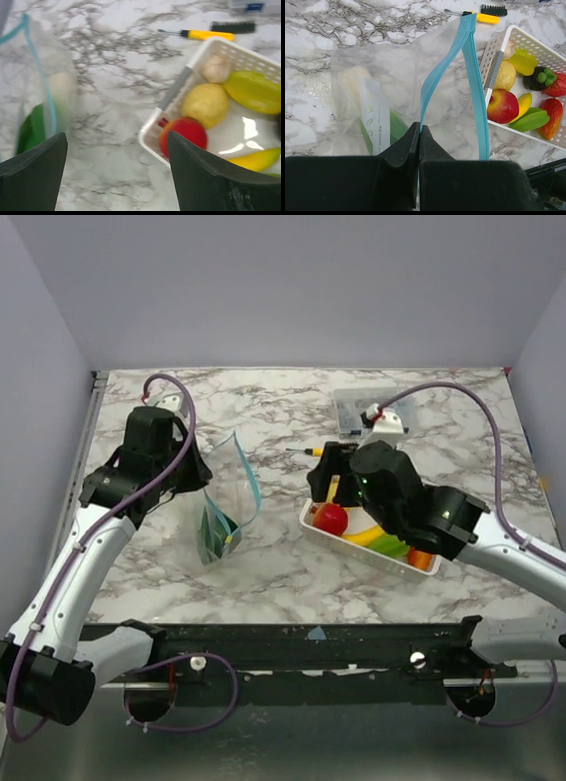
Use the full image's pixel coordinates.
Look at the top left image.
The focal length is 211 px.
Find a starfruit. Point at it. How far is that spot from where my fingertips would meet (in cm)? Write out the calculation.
Where the fingertips would meet: pixel (116, 137), depth ≈ 14.9 cm
Starfruit: pixel (256, 91), depth ≈ 32.1 cm
Forward = object depth - fingertip depth = 32.1 - 14.9 = 17.2 cm
Right of the fingertips ≈ 21.0 cm
Down from the fingertips ≈ -4.7 cm
Straight-line distance = √(forward² + right² + down²) = √(17.2² + 21.0² + (-4.7)²) = 27.5 cm
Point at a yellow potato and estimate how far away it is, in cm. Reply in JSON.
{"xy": [208, 104], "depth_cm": 31.9}
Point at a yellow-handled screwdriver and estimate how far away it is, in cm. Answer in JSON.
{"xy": [203, 34], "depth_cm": 40.3}
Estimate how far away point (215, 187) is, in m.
0.071
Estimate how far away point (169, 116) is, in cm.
36.7
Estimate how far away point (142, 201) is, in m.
0.393
